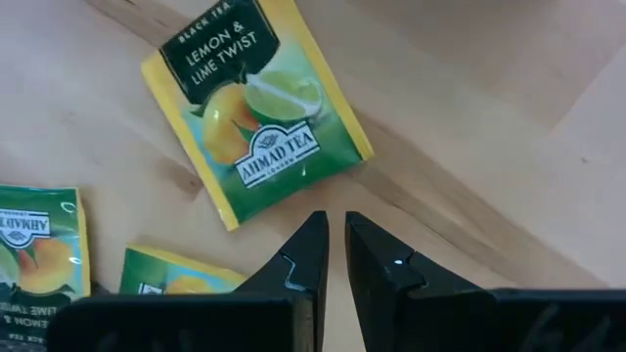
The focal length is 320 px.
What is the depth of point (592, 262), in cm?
11.3
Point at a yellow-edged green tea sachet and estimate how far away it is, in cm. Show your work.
Pixel: (238, 74)
Endpoints: (180, 140), (325, 63)
Span in the image = √((325 − 180)² + (140 − 63)²) = 164 px
Real span ≈ 6.5 cm
Depth = focal length × real span ÷ span in the image = 320 × 6.5 ÷ 164 = 12.7 cm
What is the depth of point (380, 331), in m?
0.074
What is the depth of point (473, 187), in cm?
11.6
